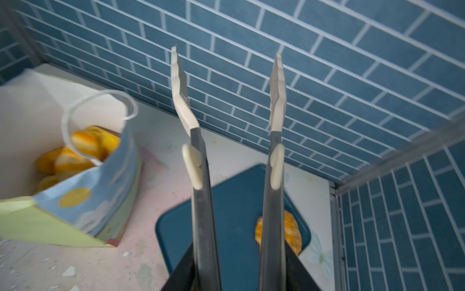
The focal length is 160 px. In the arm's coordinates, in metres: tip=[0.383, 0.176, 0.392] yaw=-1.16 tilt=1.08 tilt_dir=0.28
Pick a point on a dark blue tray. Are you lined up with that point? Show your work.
Dark blue tray: at (236, 195)
Where the gripper would land if lowered vertically: (234, 246)
Offset right in the image ~ 0.097 m
Offset up in the image ~ 0.174 m
Image right, in the arm's axes = (cos(yaw), sin(yaw)) = (cos(-1.16), sin(-1.16)) = (0.399, -0.917)
Image up, in the arm's axes = (-sin(yaw), cos(yaw)) = (0.917, 0.399)
Move = offset right * image right + offset up * image up = 0.097 * (0.399, -0.917) + 0.174 * (0.917, 0.399) = (0.198, -0.020) m
Target = tip + move = (0.383, 0.176) + (0.198, -0.020) = (0.581, 0.156) m
Length of the move = sqrt(0.198**2 + (-0.020)**2) = 0.199 m
Lined up (within 0.02 m)? 0.199 >= 0.02, so no
